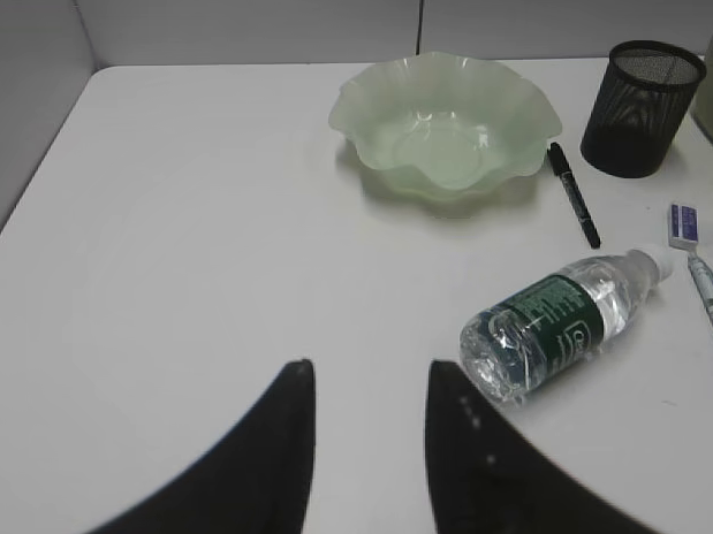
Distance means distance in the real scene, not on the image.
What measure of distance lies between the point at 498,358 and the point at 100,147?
0.453 metres

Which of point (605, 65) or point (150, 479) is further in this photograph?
point (605, 65)

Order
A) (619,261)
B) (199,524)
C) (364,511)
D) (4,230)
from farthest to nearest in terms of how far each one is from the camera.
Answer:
(4,230), (619,261), (364,511), (199,524)

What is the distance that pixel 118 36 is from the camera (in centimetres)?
66.8

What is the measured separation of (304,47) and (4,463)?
533mm

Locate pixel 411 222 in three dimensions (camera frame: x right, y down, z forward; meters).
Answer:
(0.050, -0.040, 0.507)

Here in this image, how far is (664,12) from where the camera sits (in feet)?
2.203

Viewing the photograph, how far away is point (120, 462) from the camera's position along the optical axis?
0.362 metres

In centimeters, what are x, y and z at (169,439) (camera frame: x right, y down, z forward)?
(-12.0, 11.1, 37.2)

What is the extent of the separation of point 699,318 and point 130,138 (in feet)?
1.805

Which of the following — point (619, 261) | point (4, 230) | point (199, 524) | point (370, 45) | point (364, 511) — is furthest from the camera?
point (370, 45)

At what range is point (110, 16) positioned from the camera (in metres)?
0.651

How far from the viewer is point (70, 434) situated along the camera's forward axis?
0.374 metres

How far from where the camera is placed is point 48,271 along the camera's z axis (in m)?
0.469

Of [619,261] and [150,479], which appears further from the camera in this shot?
[619,261]

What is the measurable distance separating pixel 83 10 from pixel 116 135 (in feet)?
0.561

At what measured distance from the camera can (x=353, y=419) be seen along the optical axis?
14.96 inches

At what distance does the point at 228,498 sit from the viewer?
0.233 ft

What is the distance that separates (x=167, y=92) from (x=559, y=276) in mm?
492

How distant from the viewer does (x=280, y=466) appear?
82 millimetres

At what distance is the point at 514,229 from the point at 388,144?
0.544 ft

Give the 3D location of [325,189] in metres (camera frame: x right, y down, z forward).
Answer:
(-0.030, -0.075, 0.539)

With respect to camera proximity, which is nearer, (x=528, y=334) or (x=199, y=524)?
(x=199, y=524)
